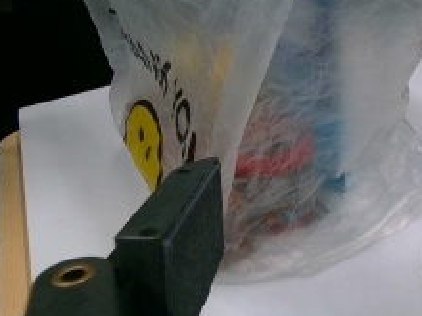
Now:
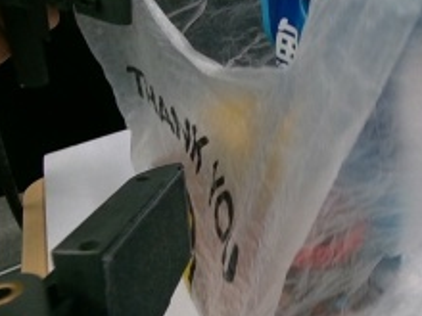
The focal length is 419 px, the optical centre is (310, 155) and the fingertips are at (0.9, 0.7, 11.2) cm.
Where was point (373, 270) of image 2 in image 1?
[319, 187]
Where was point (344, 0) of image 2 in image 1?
out of view
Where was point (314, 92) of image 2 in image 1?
out of view
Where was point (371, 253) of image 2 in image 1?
[316, 168]
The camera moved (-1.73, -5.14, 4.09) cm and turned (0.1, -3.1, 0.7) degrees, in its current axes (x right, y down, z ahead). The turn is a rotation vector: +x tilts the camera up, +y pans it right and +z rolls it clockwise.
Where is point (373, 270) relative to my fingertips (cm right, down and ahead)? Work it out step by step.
In image 1: (319, 187)
Lens distortion: small
Without the rotation = (319, 187) rotated by (-0.1, 3.1, -0.7) degrees = (342, 188)
Disparity in y = 188 - 270 = -82 px
Pixels from centre = 188 - 155 = 33 px
Depth = (focal length · move down - pixels from centre · move ahead) / disparity = (419 · (-5.14) - 33 · 4.09) / (-82) = (-2153.66 - 134.97) / (-82) = -2288.63 / (-82) = 27.9 cm
Right of the camera = (x - centre x) · depth / focal length = (373 - 310) · 27.9 / 419 = 4.2 cm
Down from the camera = (y - centre y) · depth / focal length = (270 - 155) · 27.9 / 419 = 7.7 cm
Offset = (right, down, depth) - fingertips = (4.2, 7.7, 27.9) - (0.9, 0.7, 11.2) = (3.3, 7.0, 16.7) cm
Between the fingers? no
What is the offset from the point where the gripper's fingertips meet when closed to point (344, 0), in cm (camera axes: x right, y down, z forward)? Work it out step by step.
In image 1: out of view, so can't triangulate
Depth ≈ 12.3 cm
Right of the camera = (x - centre x) · depth / focal length = (344 - 310) · 12.3 / 419 = 1.0 cm
Down from the camera = (y - centre y) · depth / focal length = (0 - 155) · 12.3 / 419 = -4.6 cm
Offset = (right, down, depth) - fingertips = (1.0, -4.6, 12.3) - (0.9, 0.7, 11.2) = (0.1, -5.3, 1.1) cm
Between the fingers? no
